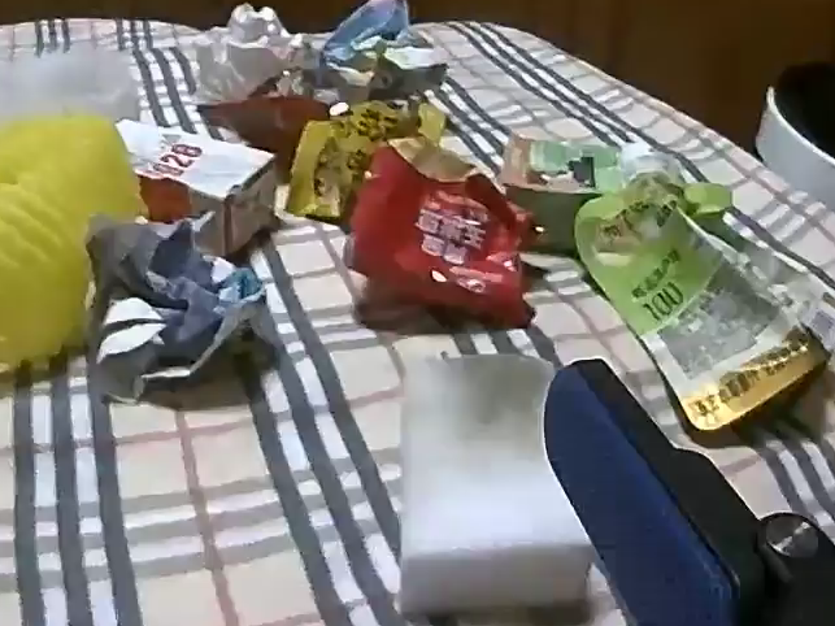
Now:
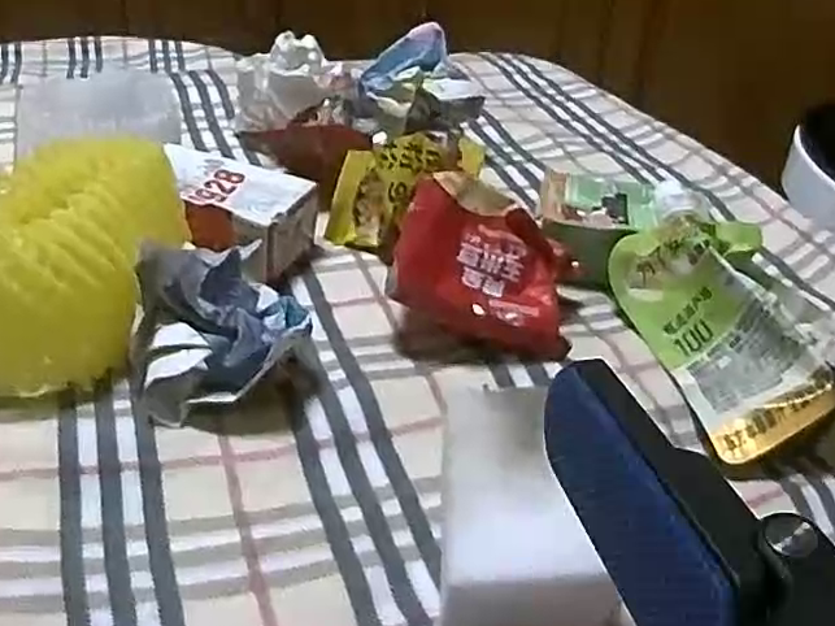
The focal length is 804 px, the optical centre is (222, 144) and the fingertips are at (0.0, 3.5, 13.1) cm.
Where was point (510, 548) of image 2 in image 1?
[472, 521]
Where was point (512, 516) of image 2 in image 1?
[473, 487]
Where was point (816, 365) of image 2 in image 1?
[790, 327]
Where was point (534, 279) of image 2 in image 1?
[496, 245]
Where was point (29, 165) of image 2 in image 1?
out of view
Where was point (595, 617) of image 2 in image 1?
[562, 591]
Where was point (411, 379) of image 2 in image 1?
[370, 350]
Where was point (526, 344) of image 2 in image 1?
[489, 312]
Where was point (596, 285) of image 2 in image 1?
[563, 250]
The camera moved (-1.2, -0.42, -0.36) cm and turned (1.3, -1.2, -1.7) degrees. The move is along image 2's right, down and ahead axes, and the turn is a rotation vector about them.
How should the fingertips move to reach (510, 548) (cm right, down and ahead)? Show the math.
Match in image 1: (472, 521)
Lens distortion: too large to triangulate
Estimated depth: about 17.4 cm
Right of the camera: about 7.3 cm
Down from the camera: about 10.1 cm
From the fingertips = (right, down, depth) - fingertips = (7.3, 10.1, 17.4) - (0.0, 3.5, 13.1) = (7.3, 6.6, 4.3) cm
Would the fingertips close on that exact spot? no
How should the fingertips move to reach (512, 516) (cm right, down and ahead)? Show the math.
Match in image 1: (473, 487)
Lens distortion: too large to triangulate
Estimated depth: about 18.5 cm
Right of the camera: about 7.6 cm
Down from the camera: about 9.8 cm
From the fingertips = (right, down, depth) - fingertips = (7.6, 9.8, 18.5) - (0.0, 3.5, 13.1) = (7.6, 6.3, 5.4) cm
Would the fingertips close on that exact spot? no
